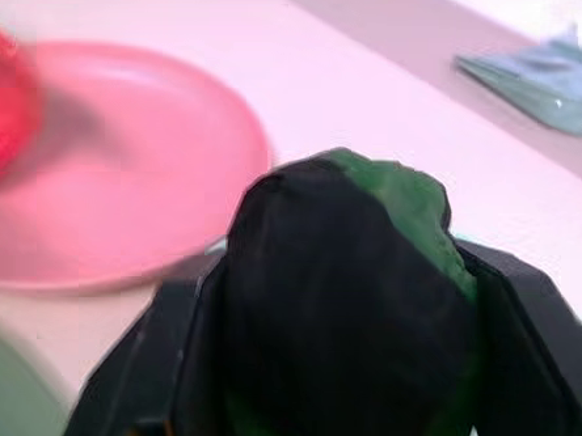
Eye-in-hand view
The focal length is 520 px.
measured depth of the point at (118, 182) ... 26.0cm
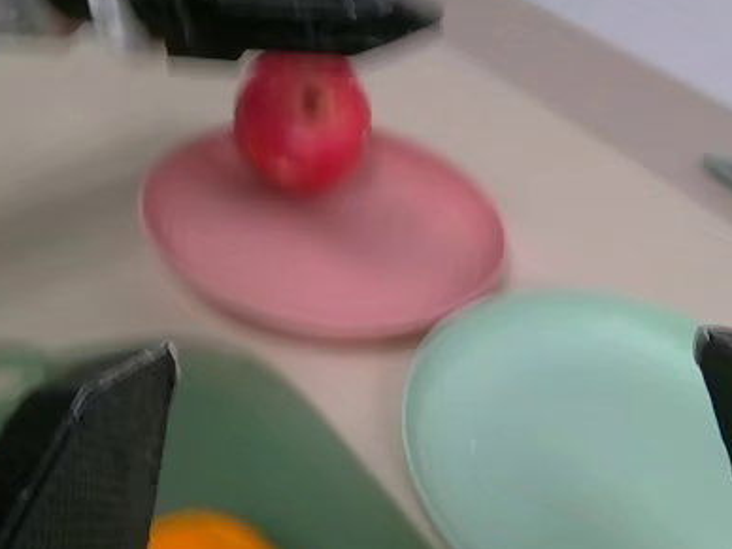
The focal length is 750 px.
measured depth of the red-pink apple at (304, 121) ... 38.5cm
